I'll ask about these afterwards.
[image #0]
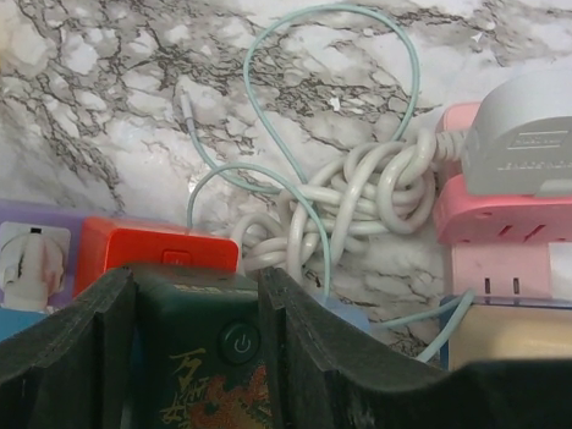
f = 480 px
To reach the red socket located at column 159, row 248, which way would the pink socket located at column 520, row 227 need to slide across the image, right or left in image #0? left
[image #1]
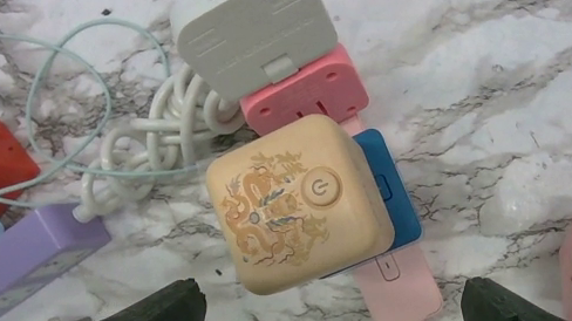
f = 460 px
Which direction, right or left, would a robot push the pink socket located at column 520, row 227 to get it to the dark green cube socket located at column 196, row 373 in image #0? left
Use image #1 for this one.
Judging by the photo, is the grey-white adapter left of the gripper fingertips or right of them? left
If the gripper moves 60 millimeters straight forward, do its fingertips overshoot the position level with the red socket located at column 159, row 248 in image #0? yes
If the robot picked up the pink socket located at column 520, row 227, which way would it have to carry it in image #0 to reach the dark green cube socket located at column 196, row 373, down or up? down
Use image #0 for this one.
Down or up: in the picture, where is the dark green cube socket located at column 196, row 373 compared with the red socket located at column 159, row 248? down
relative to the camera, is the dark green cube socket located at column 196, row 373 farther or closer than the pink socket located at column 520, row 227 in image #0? closer
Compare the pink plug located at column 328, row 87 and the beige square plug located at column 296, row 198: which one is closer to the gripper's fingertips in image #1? the beige square plug
